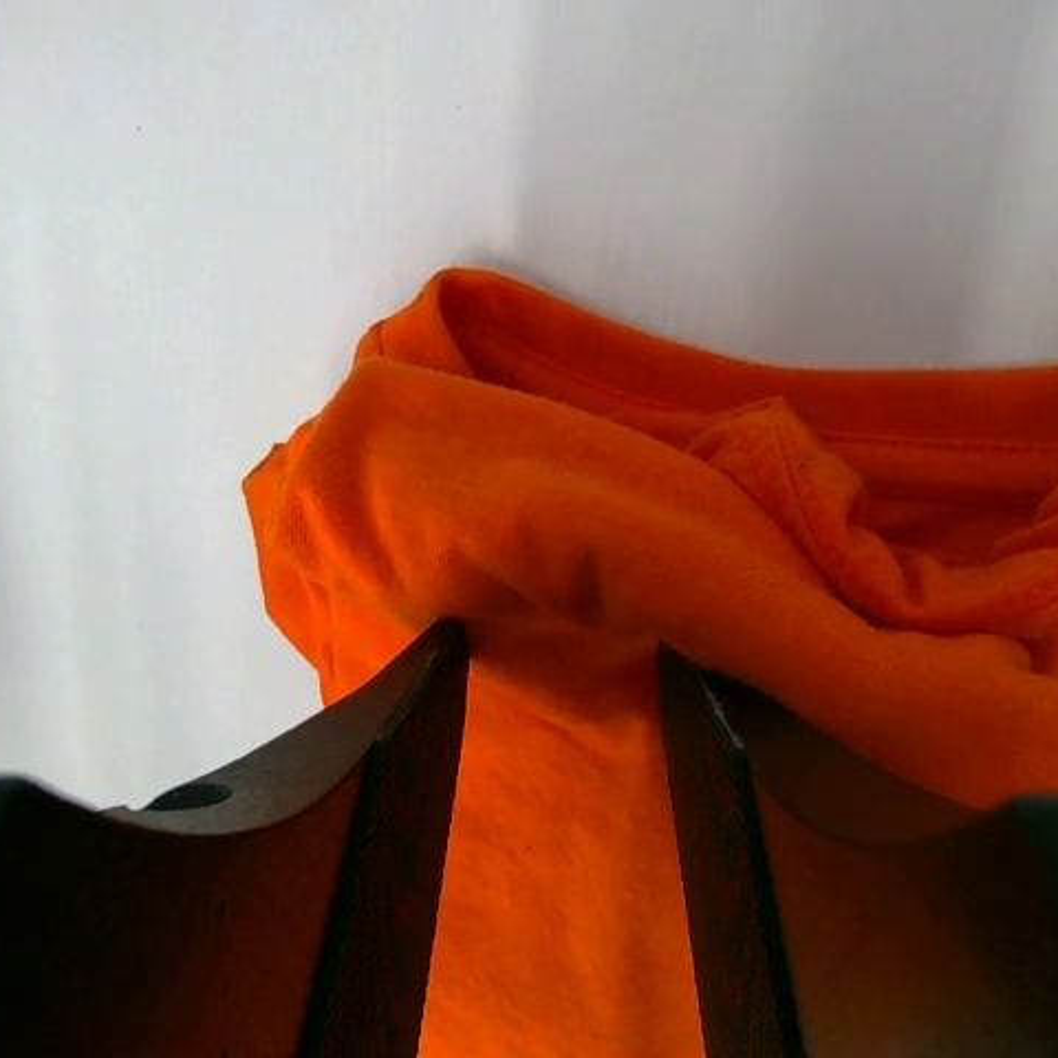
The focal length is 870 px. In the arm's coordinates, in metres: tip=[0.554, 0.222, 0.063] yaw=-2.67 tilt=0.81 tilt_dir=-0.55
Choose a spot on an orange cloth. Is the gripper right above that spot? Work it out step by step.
Orange cloth: pixel (739, 505)
Spot straight below the gripper: (558, 632)
Error right in the picture ~ 0.032 m
Error up in the picture ~ 0.025 m
Picture right, in the arm's axes = (cos(yaw), sin(yaw)) = (cos(-2.67), sin(-2.67)) = (-0.891, -0.454)
Picture up, in the arm's axes = (-sin(yaw), cos(yaw)) = (0.454, -0.891)
Move = error right * picture right + error up * picture up = 0.032 * (-0.891, -0.454) + 0.025 * (0.454, -0.891) = (-0.017, -0.037) m
Goal = tip + move = (0.554, 0.222) + (-0.017, -0.037) = (0.537, 0.185) m
Distance to move = sqrt((-0.017)**2 + (-0.037)**2) = 0.041 m
Lined up (within 0.02 m)? 0.041 >= 0.02, so no
